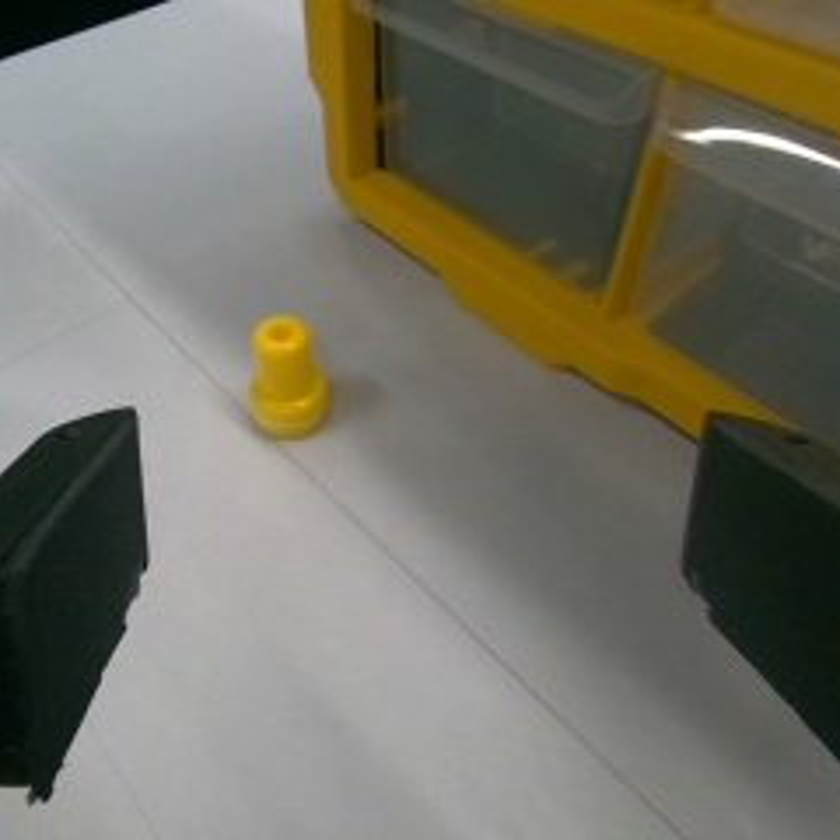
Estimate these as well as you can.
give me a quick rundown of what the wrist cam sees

A small yellow plastic piece with a narrower top stands on a creased white surface. Behind it to the right is a yellow cabinet with clear plastic drawers. Two dark gripper fingers show at the left and right edges.

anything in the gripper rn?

No, the jaws are open and empty.

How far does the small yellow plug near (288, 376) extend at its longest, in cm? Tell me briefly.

Estimated 4.0cm.

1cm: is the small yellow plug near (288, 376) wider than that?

yes

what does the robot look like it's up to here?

It looks like it's approaching the small yellow part, probably to pick it up.

